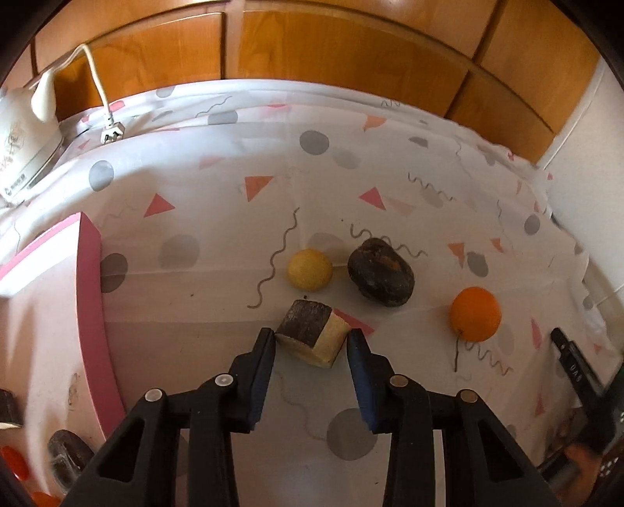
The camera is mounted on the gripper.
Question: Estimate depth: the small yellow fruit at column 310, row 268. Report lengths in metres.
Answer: ~0.135 metres

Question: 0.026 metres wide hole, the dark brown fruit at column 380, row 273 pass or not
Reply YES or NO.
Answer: NO

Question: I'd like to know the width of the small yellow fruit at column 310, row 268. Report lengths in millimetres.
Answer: ~27 millimetres

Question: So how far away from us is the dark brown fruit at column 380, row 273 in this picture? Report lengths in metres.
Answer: ~0.134 metres

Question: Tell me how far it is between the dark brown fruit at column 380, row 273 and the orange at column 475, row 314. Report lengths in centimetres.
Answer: ~7.4 centimetres

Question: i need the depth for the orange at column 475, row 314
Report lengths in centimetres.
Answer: ~13.0 centimetres

